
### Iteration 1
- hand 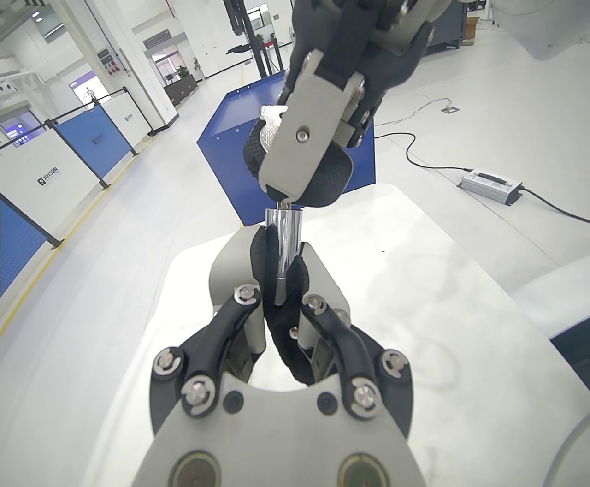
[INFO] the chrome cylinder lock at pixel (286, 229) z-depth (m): 0.11
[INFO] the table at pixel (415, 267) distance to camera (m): 0.36
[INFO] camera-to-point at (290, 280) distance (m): 0.11

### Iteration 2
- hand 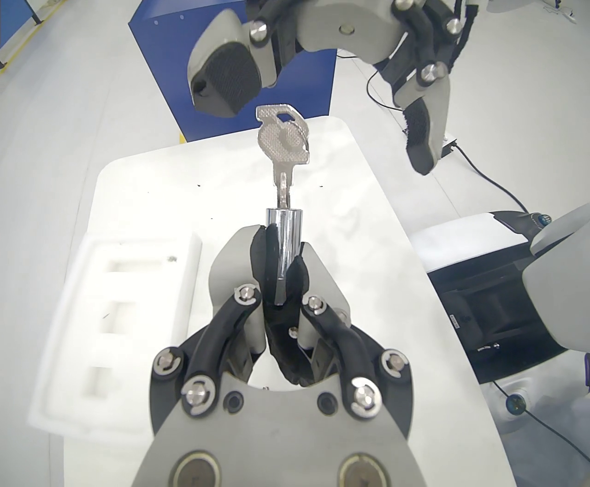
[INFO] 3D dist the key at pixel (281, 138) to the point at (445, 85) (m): 0.09

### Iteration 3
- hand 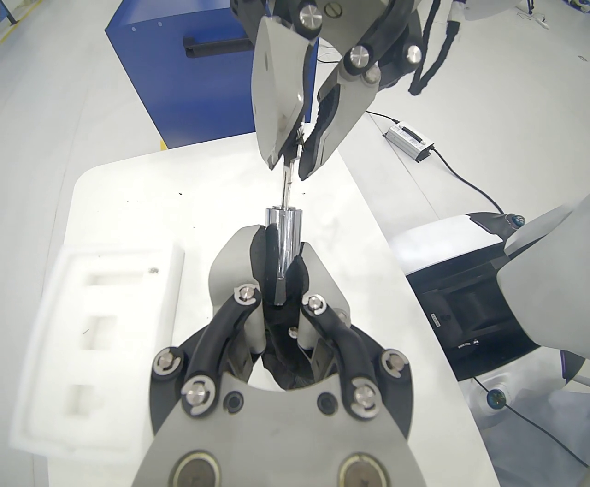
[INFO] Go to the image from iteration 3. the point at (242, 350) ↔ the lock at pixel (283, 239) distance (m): 0.05

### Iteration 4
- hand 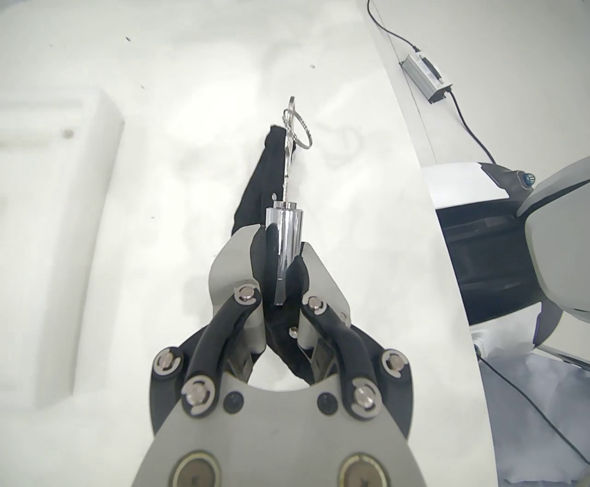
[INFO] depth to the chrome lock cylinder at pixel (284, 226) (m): 0.11
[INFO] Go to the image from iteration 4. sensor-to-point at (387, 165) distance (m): 0.28
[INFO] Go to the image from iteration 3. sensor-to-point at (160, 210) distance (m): 0.44
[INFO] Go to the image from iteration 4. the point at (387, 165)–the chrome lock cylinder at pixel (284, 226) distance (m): 0.24
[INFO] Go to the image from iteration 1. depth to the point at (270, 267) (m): 0.12
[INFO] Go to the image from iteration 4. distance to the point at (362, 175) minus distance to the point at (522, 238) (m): -0.32
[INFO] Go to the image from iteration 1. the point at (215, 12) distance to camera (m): 5.08
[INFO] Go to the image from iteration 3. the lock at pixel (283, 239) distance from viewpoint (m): 0.11
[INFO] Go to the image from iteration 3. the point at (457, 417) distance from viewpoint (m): 0.28
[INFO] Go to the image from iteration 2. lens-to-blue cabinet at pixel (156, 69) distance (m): 0.44
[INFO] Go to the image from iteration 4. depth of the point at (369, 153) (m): 0.28
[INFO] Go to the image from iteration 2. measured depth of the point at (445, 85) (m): 0.11
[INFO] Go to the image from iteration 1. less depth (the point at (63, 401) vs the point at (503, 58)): point at (63, 401)
